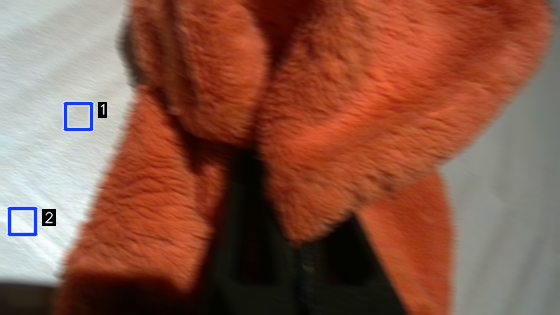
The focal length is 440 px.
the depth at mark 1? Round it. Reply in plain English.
I'd estimate 0.11 m.
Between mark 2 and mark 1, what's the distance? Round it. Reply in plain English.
I'd say 0.03 m.
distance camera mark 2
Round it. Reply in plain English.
Roughly 0.10 m.
